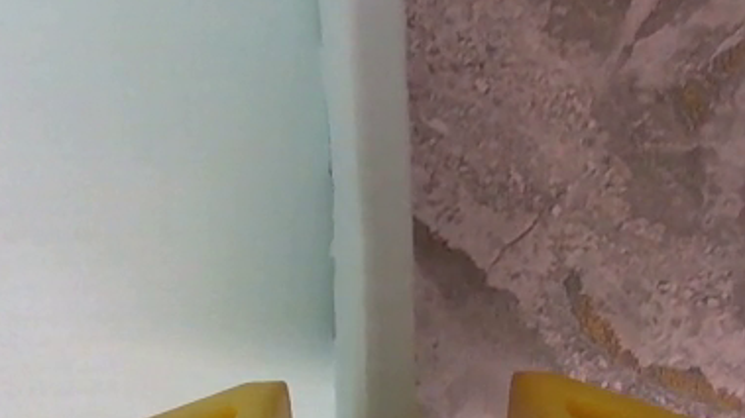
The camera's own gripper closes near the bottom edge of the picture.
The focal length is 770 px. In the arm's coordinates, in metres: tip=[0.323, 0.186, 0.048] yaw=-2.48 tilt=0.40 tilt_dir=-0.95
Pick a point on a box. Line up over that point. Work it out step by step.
Box: pixel (87, 134)
Where the gripper would land: (397, 331)
Gap right in the picture ~ -0.048 m
Gap up in the picture ~ 0.033 m
Picture right, in the arm's axes = (cos(yaw), sin(yaw)) = (cos(-2.48), sin(-2.48)) = (-0.789, -0.614)
Picture up, in the arm's axes = (-sin(yaw), cos(yaw)) = (0.614, -0.789)
Move = gap right * picture right + gap up * picture up = -0.048 * (-0.789, -0.614) + 0.033 * (0.614, -0.789) = (0.058, 0.003) m
New position = tip + move = (0.323, 0.186) + (0.058, 0.003) = (0.381, 0.189) m
Distance to move = sqrt(0.058**2 + 0.003**2) = 0.058 m
Lined up before the move (within 0.02 m)? 0.058 >= 0.02, so no
